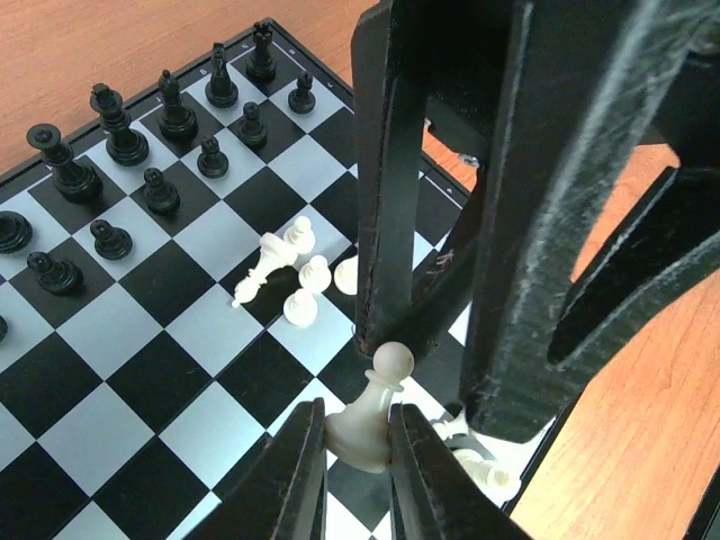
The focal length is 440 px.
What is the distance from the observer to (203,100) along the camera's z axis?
0.795ft

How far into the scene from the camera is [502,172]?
0.062 metres

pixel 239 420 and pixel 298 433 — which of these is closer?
pixel 298 433

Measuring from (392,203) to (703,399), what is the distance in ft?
0.917

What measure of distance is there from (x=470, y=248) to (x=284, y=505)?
7.1cm

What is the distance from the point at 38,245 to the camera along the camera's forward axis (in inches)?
7.84

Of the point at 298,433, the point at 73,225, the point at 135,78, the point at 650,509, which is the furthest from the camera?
the point at 135,78

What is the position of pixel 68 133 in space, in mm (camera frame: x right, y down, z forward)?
(-157, -76, 237)

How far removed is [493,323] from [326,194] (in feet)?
0.604

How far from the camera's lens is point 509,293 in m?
0.062

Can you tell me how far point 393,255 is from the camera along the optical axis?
0.316 feet

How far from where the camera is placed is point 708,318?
0.285 m

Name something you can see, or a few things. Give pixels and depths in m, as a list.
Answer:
- cream-white pawn (366, 420): 0.085 m
- squares (114, 326): 0.194 m

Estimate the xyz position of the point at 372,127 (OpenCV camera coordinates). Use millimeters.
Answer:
(4, -31, 95)

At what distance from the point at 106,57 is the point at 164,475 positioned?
0.769 ft

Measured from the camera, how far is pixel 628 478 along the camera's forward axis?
0.236m

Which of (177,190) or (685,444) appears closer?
(177,190)

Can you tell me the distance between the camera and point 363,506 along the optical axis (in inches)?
7.47
